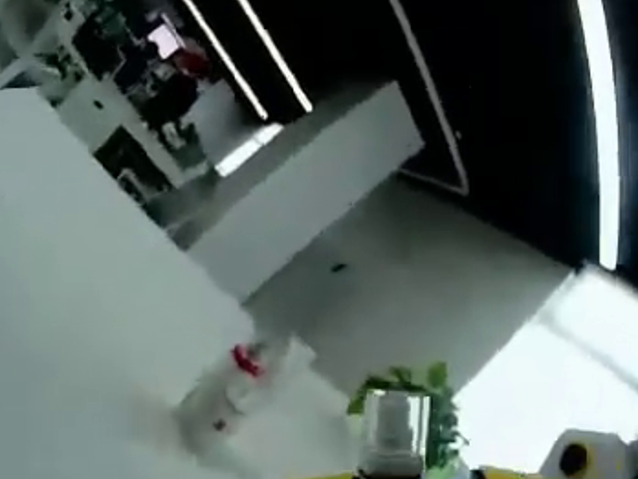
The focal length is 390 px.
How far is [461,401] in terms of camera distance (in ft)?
7.638

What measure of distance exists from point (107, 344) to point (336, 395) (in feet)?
4.271

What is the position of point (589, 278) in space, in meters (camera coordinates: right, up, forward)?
(2.020, -0.245, 2.412)

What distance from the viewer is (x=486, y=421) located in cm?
213.8

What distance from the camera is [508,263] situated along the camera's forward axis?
114.07 inches

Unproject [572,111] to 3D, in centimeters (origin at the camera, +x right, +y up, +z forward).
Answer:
(155.1, 89.6, 201.7)

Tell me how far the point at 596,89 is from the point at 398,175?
3.102 meters

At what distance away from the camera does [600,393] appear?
1.825 meters

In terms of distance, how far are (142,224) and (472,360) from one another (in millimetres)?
2340

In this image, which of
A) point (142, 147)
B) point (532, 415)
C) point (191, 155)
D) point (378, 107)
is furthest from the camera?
point (191, 155)

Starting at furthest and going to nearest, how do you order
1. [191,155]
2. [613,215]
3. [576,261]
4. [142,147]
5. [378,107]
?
[191,155]
[378,107]
[576,261]
[142,147]
[613,215]

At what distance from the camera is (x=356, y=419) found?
142.9 centimetres

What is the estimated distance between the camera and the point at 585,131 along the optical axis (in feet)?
6.636

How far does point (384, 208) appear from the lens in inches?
162.80

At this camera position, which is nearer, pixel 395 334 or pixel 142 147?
pixel 142 147

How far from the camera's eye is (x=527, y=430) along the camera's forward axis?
76.82 inches

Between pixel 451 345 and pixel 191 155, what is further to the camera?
pixel 191 155

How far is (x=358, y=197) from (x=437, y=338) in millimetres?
1384

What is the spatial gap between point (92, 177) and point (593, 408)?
2705 mm

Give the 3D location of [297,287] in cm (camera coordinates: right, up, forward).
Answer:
(-21.5, -46.7, 387.4)

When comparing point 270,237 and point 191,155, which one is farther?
point 191,155

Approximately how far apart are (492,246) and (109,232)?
10.007 feet

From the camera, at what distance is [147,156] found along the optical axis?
2321mm
